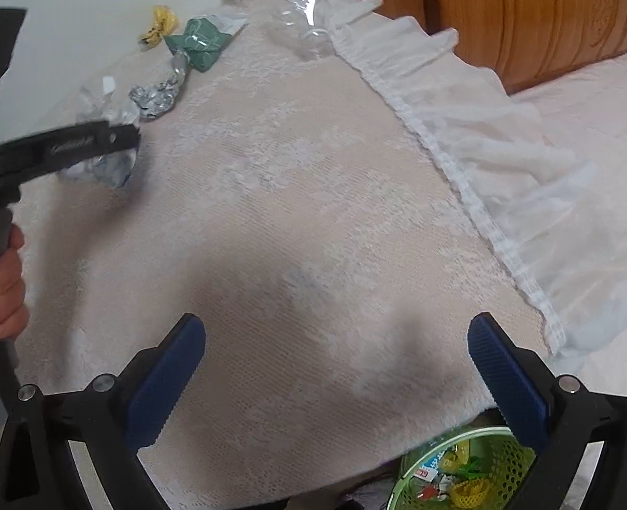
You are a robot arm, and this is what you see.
[request] Does the bag near (103, 168) appear closer to the camera than the point at (584, 333) in this picture? (yes/no)
[reply] no
